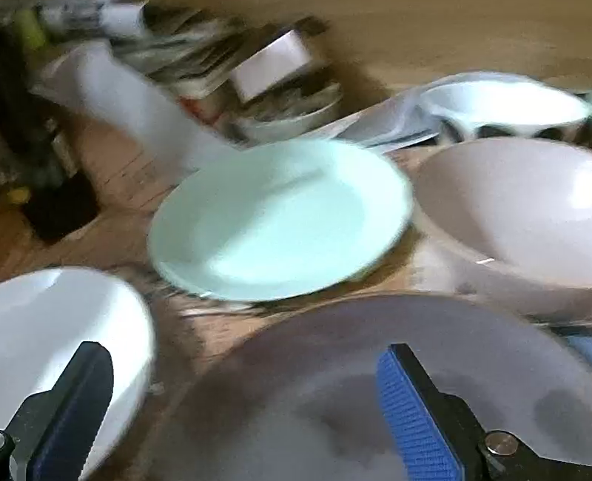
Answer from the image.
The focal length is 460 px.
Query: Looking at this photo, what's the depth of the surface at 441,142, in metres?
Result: 0.373 m
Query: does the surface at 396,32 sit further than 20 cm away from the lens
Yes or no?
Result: Yes
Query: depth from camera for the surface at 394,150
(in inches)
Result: 14.5 in
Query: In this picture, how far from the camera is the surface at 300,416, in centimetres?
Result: 18.2 cm
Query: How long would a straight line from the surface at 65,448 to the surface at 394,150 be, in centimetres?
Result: 34.2 cm
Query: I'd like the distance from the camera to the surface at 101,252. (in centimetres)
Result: 32.5 cm
